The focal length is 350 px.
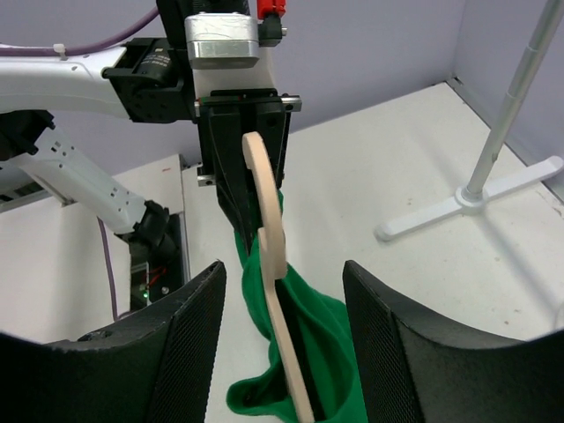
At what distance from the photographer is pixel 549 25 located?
364 millimetres

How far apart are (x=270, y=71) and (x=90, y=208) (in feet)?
1.419

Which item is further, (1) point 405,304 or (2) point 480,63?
(2) point 480,63

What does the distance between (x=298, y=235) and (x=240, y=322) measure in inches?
7.89

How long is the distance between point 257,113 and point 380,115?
668 millimetres

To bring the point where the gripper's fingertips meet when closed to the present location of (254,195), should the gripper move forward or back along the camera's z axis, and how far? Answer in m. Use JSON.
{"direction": "forward", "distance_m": 0.121}

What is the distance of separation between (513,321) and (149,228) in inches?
24.07

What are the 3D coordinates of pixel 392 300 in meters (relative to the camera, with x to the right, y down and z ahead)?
(0.030, 0.024, 0.098)

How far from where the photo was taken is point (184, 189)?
2.712 feet

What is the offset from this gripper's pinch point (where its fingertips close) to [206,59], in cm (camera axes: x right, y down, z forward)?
(-4.8, -11.2, 5.6)

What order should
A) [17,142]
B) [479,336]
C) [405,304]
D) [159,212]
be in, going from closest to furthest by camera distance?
[479,336] < [405,304] < [17,142] < [159,212]

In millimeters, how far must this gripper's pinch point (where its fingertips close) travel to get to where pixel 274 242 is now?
13

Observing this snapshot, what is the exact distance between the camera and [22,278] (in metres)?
0.761

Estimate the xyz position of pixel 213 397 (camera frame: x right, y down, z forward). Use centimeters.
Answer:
(-12.0, 28.9, 54.9)

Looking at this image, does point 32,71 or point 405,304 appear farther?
point 32,71

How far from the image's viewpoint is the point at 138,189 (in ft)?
2.763

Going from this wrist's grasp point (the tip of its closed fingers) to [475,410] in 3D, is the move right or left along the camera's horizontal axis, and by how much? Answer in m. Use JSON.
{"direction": "right", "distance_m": 0.030}

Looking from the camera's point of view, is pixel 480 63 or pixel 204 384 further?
pixel 480 63

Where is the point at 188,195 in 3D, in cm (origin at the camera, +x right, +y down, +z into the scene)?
(-23.7, -5.1, 81.5)

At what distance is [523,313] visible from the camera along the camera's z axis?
531 mm

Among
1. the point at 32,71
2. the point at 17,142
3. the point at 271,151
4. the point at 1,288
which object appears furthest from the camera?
the point at 1,288

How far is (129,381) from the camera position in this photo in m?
0.060

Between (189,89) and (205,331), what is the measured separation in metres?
0.269

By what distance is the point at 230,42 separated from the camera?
20.1cm

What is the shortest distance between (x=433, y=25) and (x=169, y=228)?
2.459 feet

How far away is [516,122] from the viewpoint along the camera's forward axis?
2.368ft

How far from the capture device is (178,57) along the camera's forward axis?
314mm
